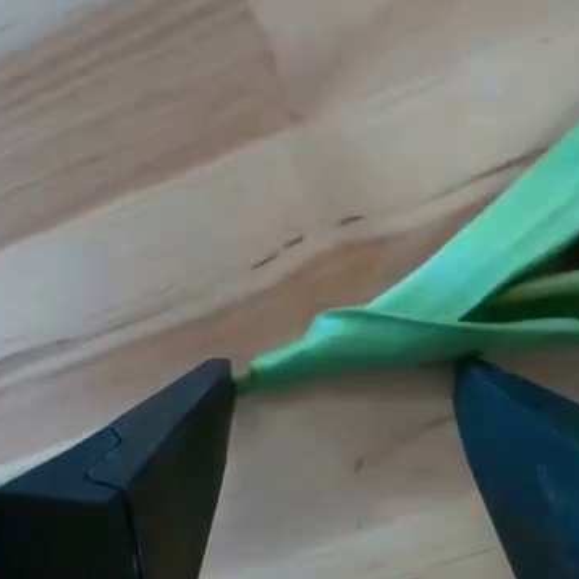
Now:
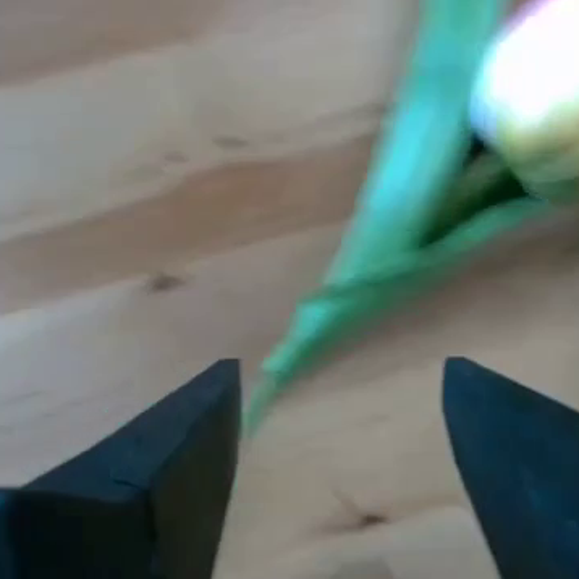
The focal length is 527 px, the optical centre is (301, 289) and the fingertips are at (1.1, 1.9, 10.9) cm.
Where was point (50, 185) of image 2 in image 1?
[173, 281]
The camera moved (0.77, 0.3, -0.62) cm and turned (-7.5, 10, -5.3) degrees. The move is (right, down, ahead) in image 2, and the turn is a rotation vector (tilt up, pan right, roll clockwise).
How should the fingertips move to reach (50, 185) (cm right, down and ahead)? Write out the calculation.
Match in image 1: (173, 281)
Lens distortion: small, but the parallax is too slight for a reliable depth
Estimated depth: about 11.3 cm
Right of the camera = (x - centre x) * depth / focal length = (50 - 301) * 11.3 / 527 = -5.4 cm
Down from the camera = (y - centre y) * depth / focal length = (185 - 289) * 11.3 / 527 = -2.2 cm
From the fingertips = (right, down, depth) - fingertips = (-5.4, -2.2, 11.3) - (1.1, 1.9, 10.9) = (-6.5, -4.1, 0.4) cm
Between the fingers? no
